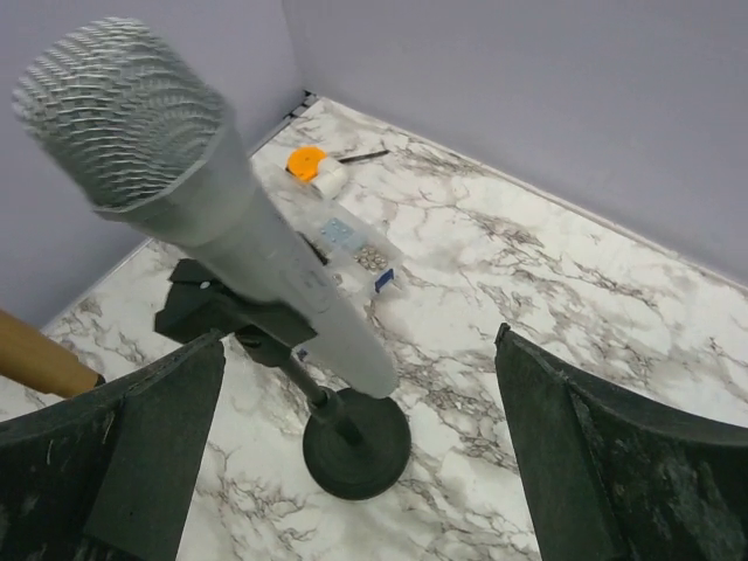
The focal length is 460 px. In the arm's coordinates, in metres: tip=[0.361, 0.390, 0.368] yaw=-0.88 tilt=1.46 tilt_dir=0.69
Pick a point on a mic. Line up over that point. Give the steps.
Mic: pixel (110, 102)
Spot straight below the gripper: (397, 504)
Gap right in the picture ≈ -0.058 m
Gap up in the picture ≈ 0.039 m
Picture right, in the arm's axes = (cos(yaw), sin(yaw)) = (cos(-0.88), sin(-0.88)) = (0.637, -0.771)
Picture up, in the arm's axes = (-sin(yaw), cos(yaw)) = (0.771, 0.637)
Move = gap right × picture right + gap up × picture up = -0.058 × (0.637, -0.771) + 0.039 × (0.771, 0.637) = (-0.007, 0.070) m
Goal = tip + move = (0.361, 0.390) + (-0.007, 0.070) = (0.354, 0.460) m
Distance to move = √((-0.007)² + 0.070²) = 0.070 m
Lined up already (within 0.02 m)? 0.070 ≥ 0.02, so no
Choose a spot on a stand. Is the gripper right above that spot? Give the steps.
Stand: pixel (357, 433)
Spot straight below the gripper: (397, 504)
Gap right in the picture ≈ -0.036 m
Gap up in the picture ≈ 0.060 m
Picture right, in the arm's axes = (cos(yaw), sin(yaw)) = (cos(-0.88), sin(-0.88)) = (0.637, -0.771)
Picture up, in the arm's axes = (-sin(yaw), cos(yaw)) = (0.771, 0.637)
Move = gap right × picture right + gap up × picture up = -0.036 × (0.637, -0.771) + 0.060 × (0.771, 0.637) = (0.023, 0.066) m
Goal = tip + move = (0.361, 0.390) + (0.023, 0.066) = (0.384, 0.456) m
Distance to move = √(0.023² + 0.066²) = 0.070 m
Lined up (within 0.02 m)? 0.070 ≥ 0.02, so no
